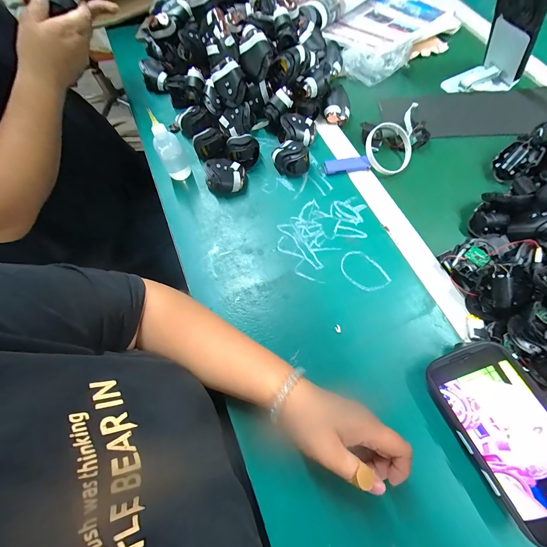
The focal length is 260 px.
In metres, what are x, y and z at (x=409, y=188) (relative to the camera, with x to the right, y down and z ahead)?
(0.229, -0.142, 0.443)

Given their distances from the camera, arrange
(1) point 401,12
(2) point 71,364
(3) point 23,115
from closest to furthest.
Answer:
(2) point 71,364 → (3) point 23,115 → (1) point 401,12

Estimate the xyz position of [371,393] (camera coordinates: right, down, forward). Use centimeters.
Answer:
(11.9, 14.6, 31.9)

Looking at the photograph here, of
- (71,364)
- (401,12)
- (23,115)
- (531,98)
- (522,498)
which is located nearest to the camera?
(71,364)

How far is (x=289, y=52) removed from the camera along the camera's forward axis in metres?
0.412

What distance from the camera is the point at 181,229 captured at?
1.383 feet

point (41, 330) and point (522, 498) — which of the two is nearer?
point (41, 330)

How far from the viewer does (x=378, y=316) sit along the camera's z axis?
34.4 centimetres

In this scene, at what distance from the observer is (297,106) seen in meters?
0.463

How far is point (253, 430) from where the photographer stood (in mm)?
311

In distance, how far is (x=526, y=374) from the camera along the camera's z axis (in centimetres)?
30.5

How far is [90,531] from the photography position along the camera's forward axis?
0.158 meters

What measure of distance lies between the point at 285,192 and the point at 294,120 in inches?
4.86

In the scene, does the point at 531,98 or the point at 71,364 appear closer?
the point at 71,364

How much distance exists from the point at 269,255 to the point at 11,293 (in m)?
0.275

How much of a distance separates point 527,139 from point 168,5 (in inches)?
27.32

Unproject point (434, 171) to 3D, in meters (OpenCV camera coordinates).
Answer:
(0.273, -0.172, 0.446)

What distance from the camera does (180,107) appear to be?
524 millimetres

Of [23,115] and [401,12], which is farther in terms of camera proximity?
[401,12]

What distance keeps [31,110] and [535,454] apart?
731 millimetres

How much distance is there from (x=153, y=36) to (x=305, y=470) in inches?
30.43

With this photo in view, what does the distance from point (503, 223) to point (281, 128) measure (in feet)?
1.279

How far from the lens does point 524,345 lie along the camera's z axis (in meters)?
0.306
